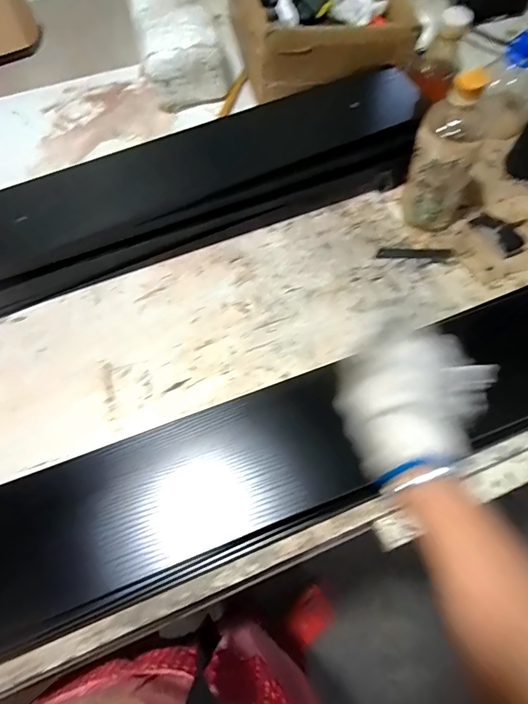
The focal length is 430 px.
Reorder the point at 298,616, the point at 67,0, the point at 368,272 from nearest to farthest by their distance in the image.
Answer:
the point at 368,272, the point at 67,0, the point at 298,616

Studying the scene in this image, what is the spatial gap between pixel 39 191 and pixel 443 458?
52.8 cm

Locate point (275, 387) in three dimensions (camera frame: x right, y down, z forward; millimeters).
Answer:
(12, 35, 432)

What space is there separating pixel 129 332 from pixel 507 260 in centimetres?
50.0

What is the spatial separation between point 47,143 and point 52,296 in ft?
0.997

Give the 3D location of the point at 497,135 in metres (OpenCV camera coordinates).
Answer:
(0.370, -0.343, 0.656)

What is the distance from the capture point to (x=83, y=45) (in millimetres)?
895

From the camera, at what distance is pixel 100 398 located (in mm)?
487

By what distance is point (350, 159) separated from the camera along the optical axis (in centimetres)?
53.3

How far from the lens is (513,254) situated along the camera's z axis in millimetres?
563

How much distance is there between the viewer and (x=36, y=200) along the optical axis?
507mm

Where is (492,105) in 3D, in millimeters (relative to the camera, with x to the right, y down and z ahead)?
(366, -395, 660)

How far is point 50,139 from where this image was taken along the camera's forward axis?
2.211ft

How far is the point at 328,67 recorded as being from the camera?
24.43 inches

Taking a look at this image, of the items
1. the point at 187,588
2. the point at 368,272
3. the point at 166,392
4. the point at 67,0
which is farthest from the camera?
the point at 67,0

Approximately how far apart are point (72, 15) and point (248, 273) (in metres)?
0.791

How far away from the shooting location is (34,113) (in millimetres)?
709

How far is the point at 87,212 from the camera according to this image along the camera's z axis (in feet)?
1.616

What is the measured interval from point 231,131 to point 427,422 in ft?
1.416

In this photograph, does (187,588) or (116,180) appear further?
(116,180)

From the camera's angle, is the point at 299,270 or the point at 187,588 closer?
the point at 187,588

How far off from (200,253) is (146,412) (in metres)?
0.225

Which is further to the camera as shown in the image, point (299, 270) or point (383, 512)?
point (299, 270)
